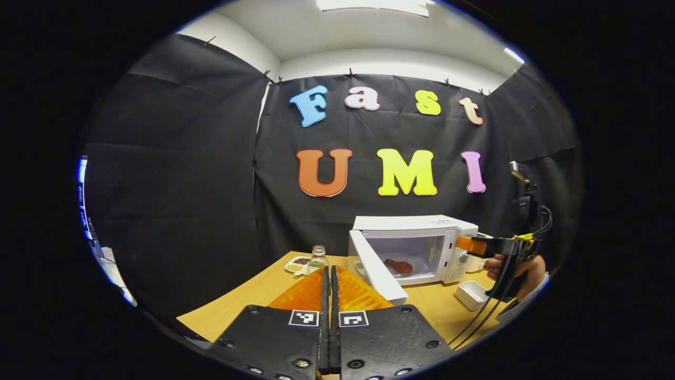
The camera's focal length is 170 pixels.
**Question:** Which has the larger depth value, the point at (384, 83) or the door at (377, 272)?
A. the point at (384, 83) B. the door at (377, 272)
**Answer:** A.

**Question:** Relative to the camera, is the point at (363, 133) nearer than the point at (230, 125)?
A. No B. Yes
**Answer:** A.

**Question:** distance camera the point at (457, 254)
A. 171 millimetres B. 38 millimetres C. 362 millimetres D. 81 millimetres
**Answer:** C.

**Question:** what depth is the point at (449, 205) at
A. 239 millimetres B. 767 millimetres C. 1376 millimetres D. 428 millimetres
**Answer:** B.

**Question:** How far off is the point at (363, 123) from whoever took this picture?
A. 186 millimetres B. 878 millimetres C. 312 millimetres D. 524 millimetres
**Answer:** B.

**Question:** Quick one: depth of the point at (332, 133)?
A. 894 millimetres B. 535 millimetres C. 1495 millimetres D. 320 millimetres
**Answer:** A.

